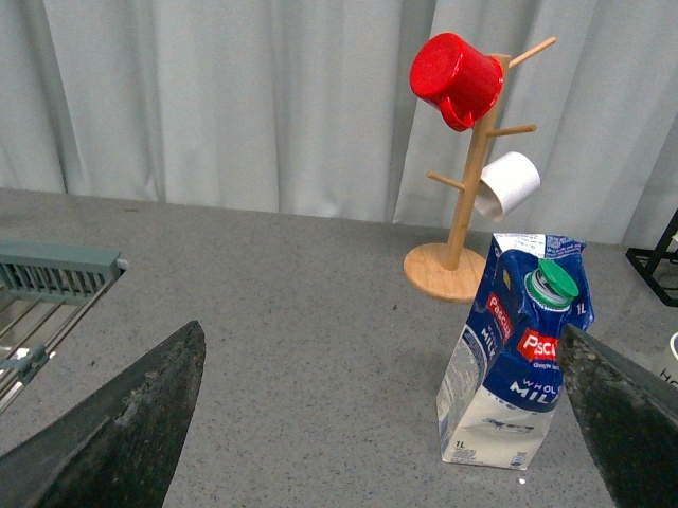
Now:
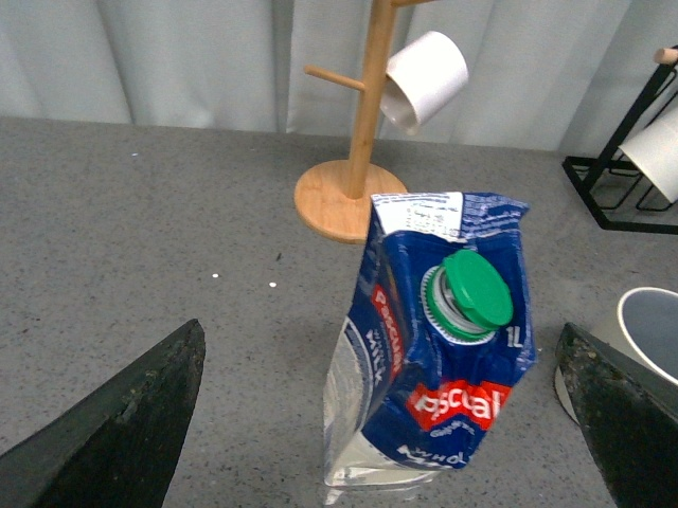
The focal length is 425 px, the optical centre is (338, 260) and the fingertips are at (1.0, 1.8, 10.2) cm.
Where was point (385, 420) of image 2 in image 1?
[502, 364]
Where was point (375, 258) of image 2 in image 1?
[493, 271]
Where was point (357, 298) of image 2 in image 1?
[475, 309]
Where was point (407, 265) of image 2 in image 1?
[517, 265]
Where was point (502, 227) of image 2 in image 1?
[570, 252]
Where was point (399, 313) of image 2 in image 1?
[511, 296]
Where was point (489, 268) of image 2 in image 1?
[564, 272]
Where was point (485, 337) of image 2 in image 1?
[564, 307]
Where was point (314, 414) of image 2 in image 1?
[429, 413]
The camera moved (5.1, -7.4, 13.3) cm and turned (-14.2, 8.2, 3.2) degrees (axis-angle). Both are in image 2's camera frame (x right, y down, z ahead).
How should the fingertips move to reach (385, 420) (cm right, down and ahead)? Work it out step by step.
In image 1: (502, 364)
Lens distortion: small
Corrected for the turn = (502, 364) rotated by (14.2, -8.2, -3.2) degrees = (434, 247)
Shift in y = 247 - 420 = -173 px
Pixels from centre = 247 - 260 = -13 px
Depth = (focal length * move down - pixels from centre * move ahead) / shift = (425 * (-7.4) - (-13) * 13.3) / (-173) = (-3145 - (-172.9)) / (-173) = -2972.1 / (-173) = 17.2 cm
Right of the camera = (x - centre x) * depth / focal length = (385 - 338) * 17.2 / 425 = 1.9 cm
Down from the camera = (y - centre y) * depth / focal length = (420 - 260) * 17.2 / 425 = 6.5 cm
Offset = (right, down, depth) - fingertips = (1.9, 6.5, 17.2) - (1.0, 1.8, 10.2) = (0.9, 4.7, 7.0) cm
Between the fingers? no
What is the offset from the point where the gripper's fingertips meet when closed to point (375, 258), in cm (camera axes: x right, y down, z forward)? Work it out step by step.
In image 1: (493, 271)
Lens distortion: small
Corrected for the turn = (493, 271) rotated by (14.2, -8.2, -3.2) degrees = (427, 159)
Shift in y = 159 - 258 = -99 px
Pixels from centre = 159 - 260 = -101 px
Depth = (focal length * move down - pixels from centre * move ahead) / shift = (425 * (-7.4) - (-101) * 13.3) / (-99) = (-3145 - (-1343.3)) / (-99) = -1801.7 / (-99) = 18.2 cm
Right of the camera = (x - centre x) * depth / focal length = (375 - 338) * 18.2 / 425 = 1.6 cm
Down from the camera = (y - centre y) * depth / focal length = (258 - 260) * 18.2 / 425 = -0.1 cm
Offset = (right, down, depth) - fingertips = (1.6, -0.1, 18.2) - (1.0, 1.8, 10.2) = (0.6, -1.9, 8.0) cm
Between the fingers? no
